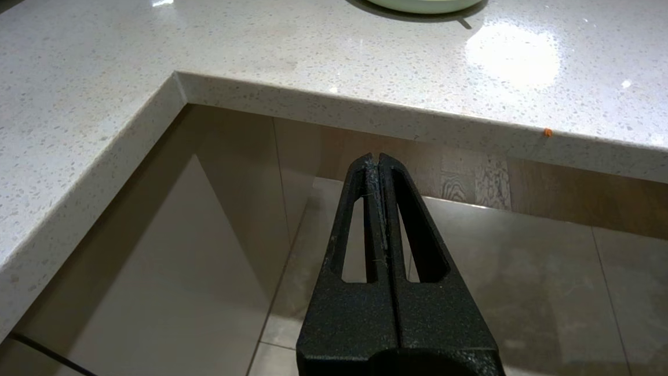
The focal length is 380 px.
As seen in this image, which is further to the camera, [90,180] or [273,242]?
[273,242]

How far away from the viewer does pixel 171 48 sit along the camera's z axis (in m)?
0.363

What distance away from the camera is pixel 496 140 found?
31.7 centimetres

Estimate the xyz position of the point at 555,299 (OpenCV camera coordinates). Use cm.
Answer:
(66.6, 33.4, 110.4)

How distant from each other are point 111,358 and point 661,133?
526 mm

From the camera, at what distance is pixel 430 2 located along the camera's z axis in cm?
39.6

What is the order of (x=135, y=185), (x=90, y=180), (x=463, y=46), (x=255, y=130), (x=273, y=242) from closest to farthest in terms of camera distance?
(x=90, y=180) → (x=135, y=185) → (x=463, y=46) → (x=255, y=130) → (x=273, y=242)

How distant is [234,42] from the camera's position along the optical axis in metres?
0.372

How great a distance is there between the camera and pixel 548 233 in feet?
4.125

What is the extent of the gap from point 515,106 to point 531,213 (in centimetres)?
114.6

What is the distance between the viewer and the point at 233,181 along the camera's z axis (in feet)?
1.825

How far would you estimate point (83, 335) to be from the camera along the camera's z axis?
31.1cm

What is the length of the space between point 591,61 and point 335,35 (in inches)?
10.34

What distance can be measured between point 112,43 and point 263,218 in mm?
444

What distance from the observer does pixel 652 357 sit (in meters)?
0.997

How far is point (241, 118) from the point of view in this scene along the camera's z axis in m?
0.536

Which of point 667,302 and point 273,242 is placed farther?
point 667,302

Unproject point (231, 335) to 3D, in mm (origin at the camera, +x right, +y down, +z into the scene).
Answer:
(-190, 275, 704)

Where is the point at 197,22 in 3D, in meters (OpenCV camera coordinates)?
(-0.144, -0.175, 0.399)

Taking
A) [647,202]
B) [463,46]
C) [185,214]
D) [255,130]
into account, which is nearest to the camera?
[463,46]

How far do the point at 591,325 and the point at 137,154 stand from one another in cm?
124.0

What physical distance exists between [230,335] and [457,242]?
0.801 m

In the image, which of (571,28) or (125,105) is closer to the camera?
(125,105)
